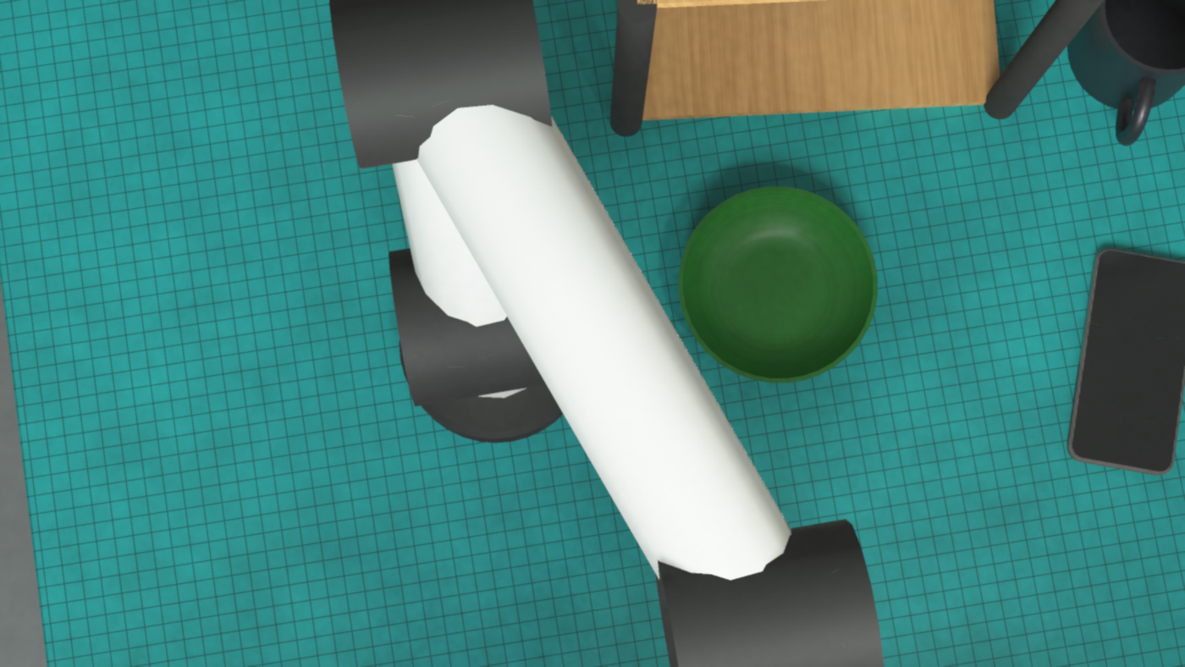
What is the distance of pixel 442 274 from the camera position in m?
1.145

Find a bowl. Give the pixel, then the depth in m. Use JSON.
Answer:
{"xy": [778, 284], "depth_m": 1.364}

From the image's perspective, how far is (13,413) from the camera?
2033 millimetres

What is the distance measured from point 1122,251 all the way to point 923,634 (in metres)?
0.283

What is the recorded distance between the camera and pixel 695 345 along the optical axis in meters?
1.362

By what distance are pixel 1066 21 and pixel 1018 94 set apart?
14.9cm

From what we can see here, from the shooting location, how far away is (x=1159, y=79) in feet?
4.308

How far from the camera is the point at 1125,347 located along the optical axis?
135.6 cm

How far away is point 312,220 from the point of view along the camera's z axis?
54.02 inches

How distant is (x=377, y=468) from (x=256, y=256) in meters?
0.162

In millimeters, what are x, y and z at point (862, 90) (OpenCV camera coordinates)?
(179, -161, 1381)

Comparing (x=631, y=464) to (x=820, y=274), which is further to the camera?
(x=820, y=274)

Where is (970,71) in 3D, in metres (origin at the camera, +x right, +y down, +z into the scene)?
(0.251, -0.174, 1.384)

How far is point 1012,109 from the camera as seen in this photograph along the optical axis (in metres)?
1.365

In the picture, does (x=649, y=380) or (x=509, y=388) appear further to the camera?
(x=509, y=388)

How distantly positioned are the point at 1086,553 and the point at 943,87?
1.047 feet

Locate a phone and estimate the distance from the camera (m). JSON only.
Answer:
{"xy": [1131, 364], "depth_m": 1.354}

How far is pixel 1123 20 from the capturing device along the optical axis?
139.4 cm

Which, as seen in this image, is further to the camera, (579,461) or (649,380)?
(579,461)
